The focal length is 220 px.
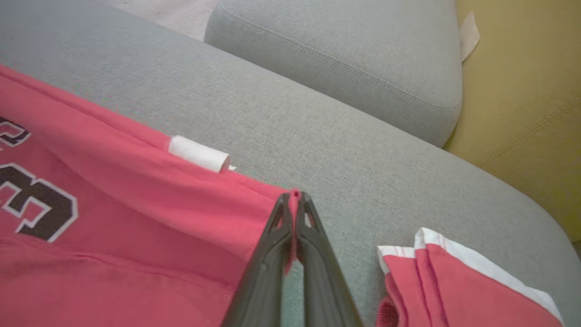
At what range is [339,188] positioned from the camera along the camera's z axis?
8.14 inches

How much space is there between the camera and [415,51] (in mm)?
445

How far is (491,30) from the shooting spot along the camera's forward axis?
0.505 m

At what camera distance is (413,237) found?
199 mm

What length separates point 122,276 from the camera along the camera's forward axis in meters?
0.134

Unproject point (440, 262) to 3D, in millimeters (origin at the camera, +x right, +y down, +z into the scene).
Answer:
(100, 54, 148)

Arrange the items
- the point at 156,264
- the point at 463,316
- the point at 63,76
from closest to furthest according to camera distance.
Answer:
the point at 463,316 → the point at 156,264 → the point at 63,76

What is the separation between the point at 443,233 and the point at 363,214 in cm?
8.4

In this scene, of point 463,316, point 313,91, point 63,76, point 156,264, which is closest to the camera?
point 463,316

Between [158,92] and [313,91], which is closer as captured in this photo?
[158,92]

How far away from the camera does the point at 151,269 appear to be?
0.141 metres

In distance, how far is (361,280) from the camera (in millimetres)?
168

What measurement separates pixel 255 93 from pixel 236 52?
25.4cm

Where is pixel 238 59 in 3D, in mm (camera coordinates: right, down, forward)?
(-73, -170, 308)

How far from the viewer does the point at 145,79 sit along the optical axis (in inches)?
8.97

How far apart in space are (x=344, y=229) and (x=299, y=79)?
13.63 inches

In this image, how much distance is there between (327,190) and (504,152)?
355 mm

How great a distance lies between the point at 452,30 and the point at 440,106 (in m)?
0.335

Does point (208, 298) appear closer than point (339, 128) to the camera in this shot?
Yes

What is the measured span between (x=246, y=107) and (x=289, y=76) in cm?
24.2

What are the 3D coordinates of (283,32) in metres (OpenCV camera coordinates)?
(-0.014, -0.281, 0.416)

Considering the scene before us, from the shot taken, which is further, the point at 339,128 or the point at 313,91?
the point at 313,91

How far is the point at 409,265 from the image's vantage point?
151mm
